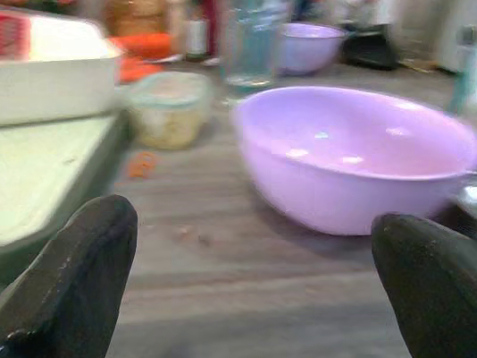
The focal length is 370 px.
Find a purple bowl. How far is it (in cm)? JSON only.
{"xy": [359, 156], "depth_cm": 26.6}
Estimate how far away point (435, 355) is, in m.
0.073
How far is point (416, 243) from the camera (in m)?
0.080
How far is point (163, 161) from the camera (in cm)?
29.6
